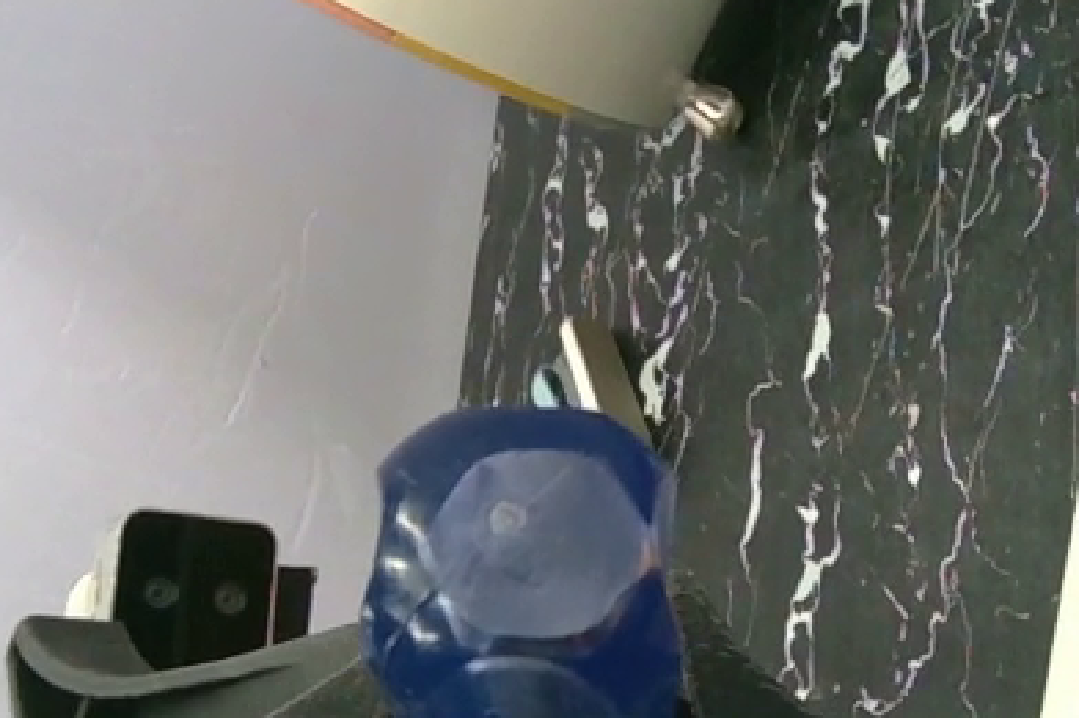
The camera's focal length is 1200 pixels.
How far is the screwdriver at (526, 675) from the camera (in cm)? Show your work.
Real size: about 2.5 cm
Opposite edges: (375, 675), (681, 675)
Apparent size = 681 - 375 = 306 px
Distance = focal length * real size / apparent size = 1200 * 2.5 / 306 = 9.8 cm
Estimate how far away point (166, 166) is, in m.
0.767
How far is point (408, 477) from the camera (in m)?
0.093
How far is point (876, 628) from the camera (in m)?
0.417
